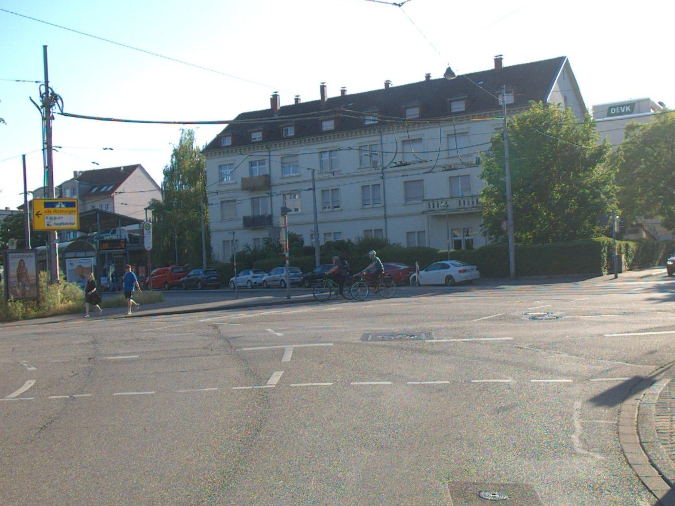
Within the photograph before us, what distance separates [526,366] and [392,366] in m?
1.75

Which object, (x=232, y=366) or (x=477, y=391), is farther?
(x=232, y=366)

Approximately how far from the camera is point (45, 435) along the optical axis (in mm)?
7298

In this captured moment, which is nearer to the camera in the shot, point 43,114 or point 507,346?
point 507,346

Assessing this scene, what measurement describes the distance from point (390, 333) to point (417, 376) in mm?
5009

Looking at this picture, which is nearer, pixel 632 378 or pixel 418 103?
pixel 632 378

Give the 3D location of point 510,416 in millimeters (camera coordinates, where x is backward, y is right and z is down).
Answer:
(-7319, 1627, 1461)

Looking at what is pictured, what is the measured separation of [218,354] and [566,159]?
128ft

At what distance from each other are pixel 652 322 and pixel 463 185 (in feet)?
177

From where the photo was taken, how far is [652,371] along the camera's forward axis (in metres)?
9.46

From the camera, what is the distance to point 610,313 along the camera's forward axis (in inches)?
664

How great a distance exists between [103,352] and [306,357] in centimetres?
442

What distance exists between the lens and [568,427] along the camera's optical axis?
267 inches

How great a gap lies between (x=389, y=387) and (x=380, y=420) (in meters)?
1.51

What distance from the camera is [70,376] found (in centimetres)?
1120

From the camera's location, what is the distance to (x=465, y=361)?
10.7 metres

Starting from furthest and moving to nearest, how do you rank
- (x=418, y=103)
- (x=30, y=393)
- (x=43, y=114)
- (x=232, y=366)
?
(x=418, y=103) > (x=43, y=114) > (x=232, y=366) > (x=30, y=393)

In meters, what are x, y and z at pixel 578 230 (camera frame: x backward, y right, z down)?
(-47.18, 14.65, -1.33)

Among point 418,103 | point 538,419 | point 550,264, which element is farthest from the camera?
point 418,103

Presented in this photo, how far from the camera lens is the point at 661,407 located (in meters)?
7.41

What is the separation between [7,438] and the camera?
7.36 meters

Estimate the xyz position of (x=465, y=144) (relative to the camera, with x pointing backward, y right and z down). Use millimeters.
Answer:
(-67694, 11069, -8977)

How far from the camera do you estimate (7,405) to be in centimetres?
905
